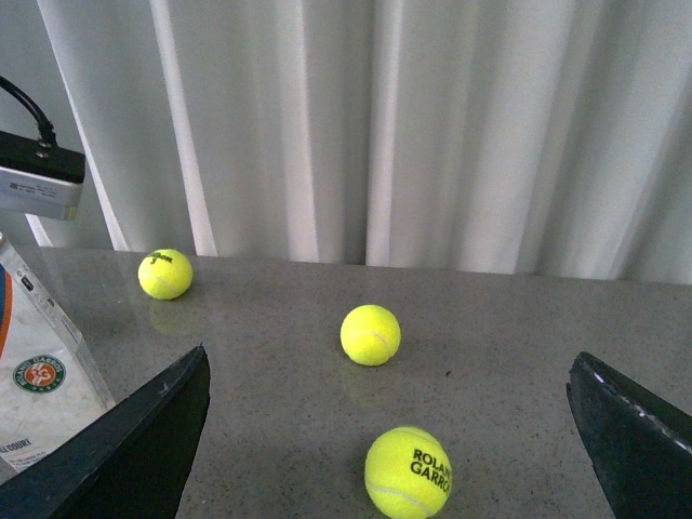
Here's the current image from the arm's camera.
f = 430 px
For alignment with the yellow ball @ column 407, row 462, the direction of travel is right.
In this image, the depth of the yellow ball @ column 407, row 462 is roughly 0.30 m.
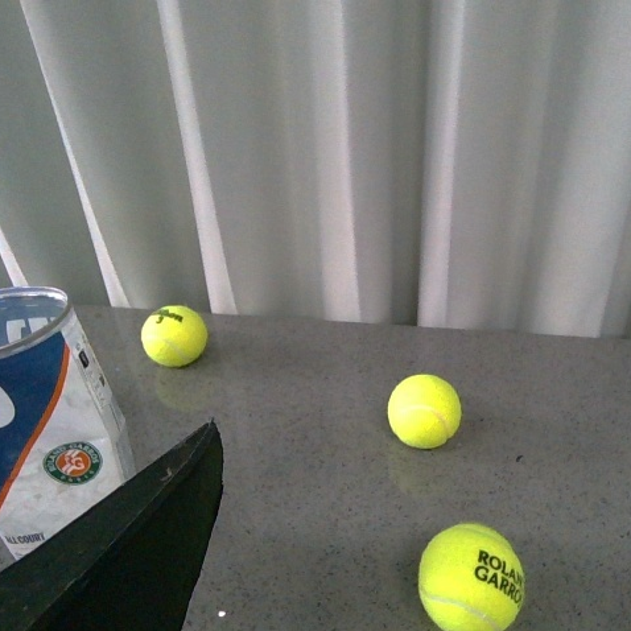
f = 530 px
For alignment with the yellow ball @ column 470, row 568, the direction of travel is right.
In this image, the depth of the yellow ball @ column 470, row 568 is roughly 0.31 m.
